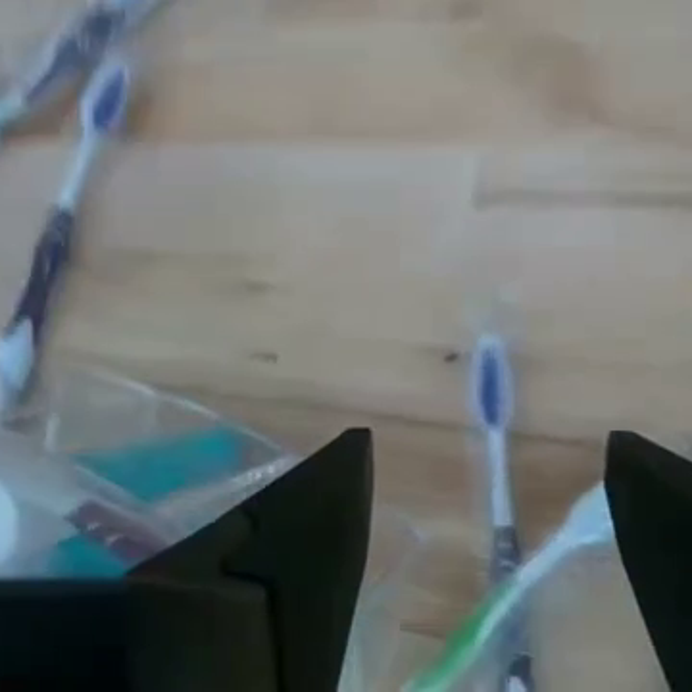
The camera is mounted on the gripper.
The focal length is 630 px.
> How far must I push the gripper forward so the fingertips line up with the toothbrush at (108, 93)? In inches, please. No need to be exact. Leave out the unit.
7
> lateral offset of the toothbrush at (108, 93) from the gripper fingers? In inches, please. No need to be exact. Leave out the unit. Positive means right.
-5
